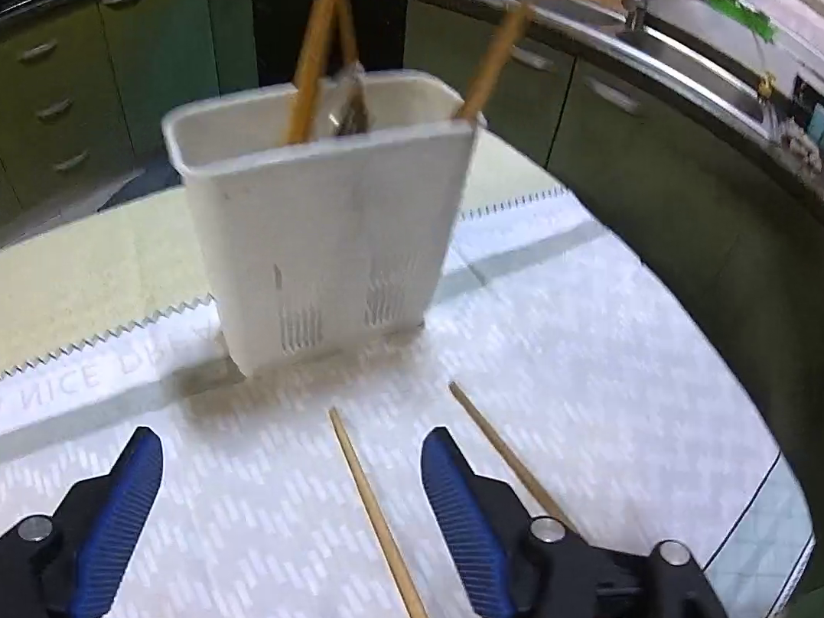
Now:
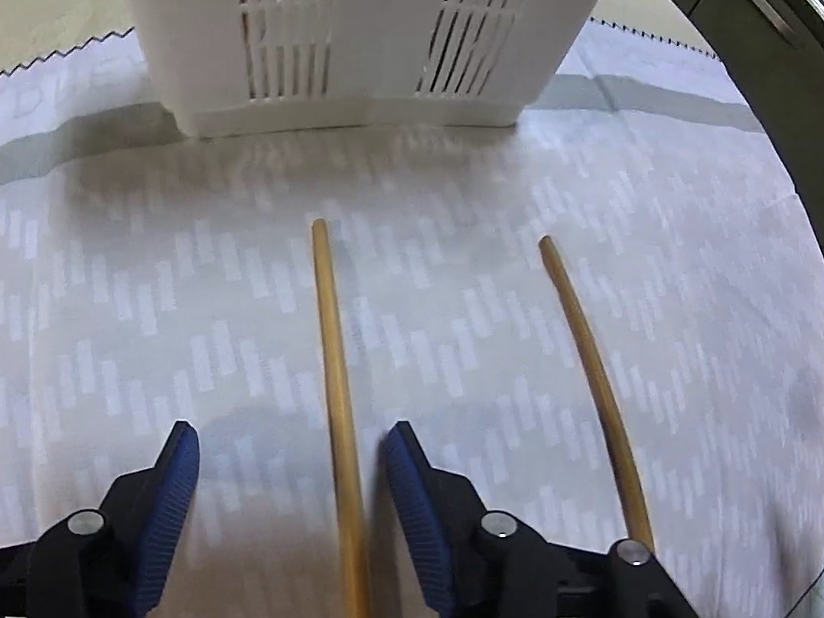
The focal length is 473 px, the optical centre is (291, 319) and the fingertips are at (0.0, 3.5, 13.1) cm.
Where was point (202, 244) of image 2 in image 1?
[275, 434]
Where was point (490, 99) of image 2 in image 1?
[404, 318]
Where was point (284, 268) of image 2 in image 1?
[320, 437]
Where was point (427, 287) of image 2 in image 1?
[394, 427]
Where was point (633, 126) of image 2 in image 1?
[498, 291]
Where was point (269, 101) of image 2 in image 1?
[293, 351]
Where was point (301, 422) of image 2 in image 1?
[349, 505]
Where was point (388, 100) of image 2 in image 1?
[351, 334]
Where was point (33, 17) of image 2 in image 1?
[100, 292]
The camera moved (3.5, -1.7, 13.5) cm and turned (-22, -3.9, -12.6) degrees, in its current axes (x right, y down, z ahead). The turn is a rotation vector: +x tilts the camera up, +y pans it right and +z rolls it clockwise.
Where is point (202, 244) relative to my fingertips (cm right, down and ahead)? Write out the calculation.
Match in image 1: (275, 434)
Lens distortion: small
With the camera's turn undone = (275, 434) rotated by (22, 3.9, 12.6) degrees = (303, 248)
Disparity in x = 303 - 202 = 101 px
Pixels from centre = 303 - 291 = 12 px
Depth = (focal length * move right - pixels from centre * move ahead) / disparity = (473 * 3.5 - 12 * 13.5) / 101 = (1655.5 - 162) / 101 = 1493.5 / 101 = 14.8 cm
Right of the camera = (x - centre x) * depth / focal length = (202 - 291) * 14.8 / 473 = -2.8 cm
Down from the camera = (y - centre y) * depth / focal length = (244 - 319) * 14.8 / 473 = -2.3 cm
From the fingertips = (right, down, depth) - fingertips = (-2.8, -2.3, 14.8) - (0.0, 3.5, 13.1) = (-2.8, -5.8, 1.7) cm
Would the fingertips close on that exact spot? no
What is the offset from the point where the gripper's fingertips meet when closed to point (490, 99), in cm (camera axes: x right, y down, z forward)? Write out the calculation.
Match in image 1: (404, 318)
Lens distortion: too large to triangulate
Estimated depth ~ 14.3 cm
Right of the camera ~ 7.0 cm
Down from the camera ~ -7.7 cm
From the fingertips = (right, down, depth) - fingertips = (7.0, -7.7, 14.3) - (0.0, 3.5, 13.1) = (7.0, -11.2, 1.2) cm
Would the fingertips close on that exact spot? no
